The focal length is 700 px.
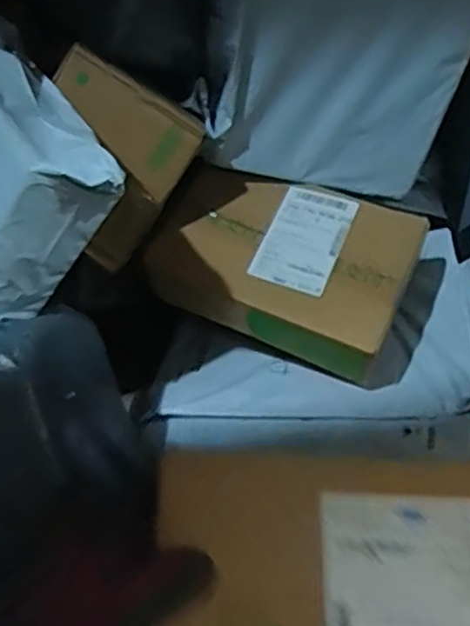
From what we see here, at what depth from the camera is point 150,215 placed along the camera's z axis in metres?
0.688

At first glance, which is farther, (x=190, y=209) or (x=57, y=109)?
(x=190, y=209)

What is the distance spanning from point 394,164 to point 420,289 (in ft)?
0.473

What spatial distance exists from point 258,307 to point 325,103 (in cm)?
21.4

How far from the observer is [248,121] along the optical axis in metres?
0.696

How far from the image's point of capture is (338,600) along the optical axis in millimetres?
344

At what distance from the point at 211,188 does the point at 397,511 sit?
0.454 meters

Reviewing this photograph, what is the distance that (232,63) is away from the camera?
65.9 centimetres

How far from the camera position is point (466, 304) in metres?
0.751

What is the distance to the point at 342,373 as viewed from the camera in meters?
0.696

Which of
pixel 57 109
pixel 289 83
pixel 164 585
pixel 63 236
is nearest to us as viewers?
pixel 164 585

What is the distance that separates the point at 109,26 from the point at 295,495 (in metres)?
0.489

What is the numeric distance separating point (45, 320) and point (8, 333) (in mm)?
45

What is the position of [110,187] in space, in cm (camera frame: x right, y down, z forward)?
(-9.3, -9.4, 50.8)

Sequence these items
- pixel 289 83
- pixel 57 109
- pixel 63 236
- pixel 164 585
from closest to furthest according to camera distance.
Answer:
pixel 164 585
pixel 63 236
pixel 57 109
pixel 289 83

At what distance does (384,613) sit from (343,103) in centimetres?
49.9

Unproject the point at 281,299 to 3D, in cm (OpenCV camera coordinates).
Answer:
(4.3, -1.4, 68.2)

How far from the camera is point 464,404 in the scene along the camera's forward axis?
658mm

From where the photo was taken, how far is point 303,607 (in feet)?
1.122

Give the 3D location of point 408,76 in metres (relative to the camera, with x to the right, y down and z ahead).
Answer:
(0.168, -0.231, 0.688)

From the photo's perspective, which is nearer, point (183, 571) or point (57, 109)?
point (183, 571)

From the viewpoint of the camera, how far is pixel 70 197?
52.9cm

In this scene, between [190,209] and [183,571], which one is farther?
[190,209]
